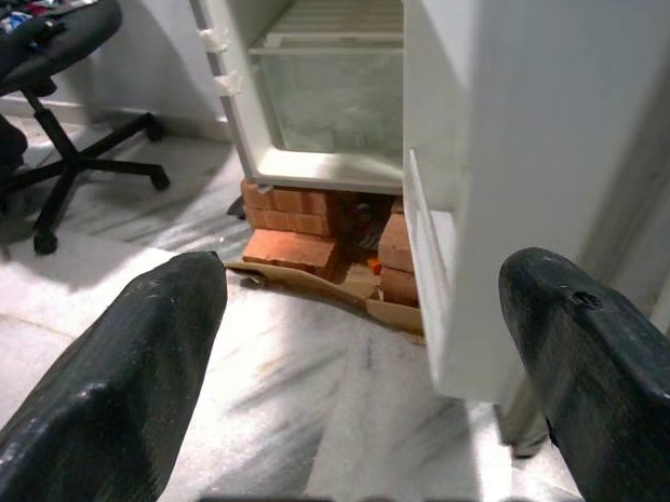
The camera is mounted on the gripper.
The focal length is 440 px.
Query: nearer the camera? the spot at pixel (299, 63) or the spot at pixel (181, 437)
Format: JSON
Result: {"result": "spot at pixel (181, 437)"}
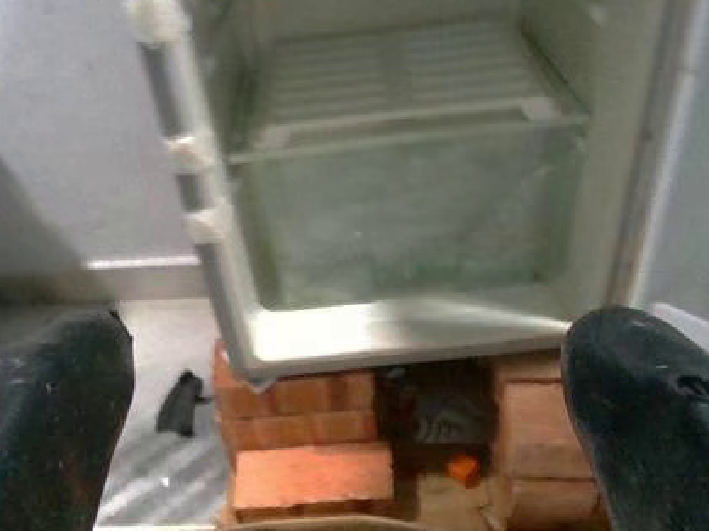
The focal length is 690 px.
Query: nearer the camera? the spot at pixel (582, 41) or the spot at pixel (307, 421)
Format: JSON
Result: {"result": "spot at pixel (582, 41)"}
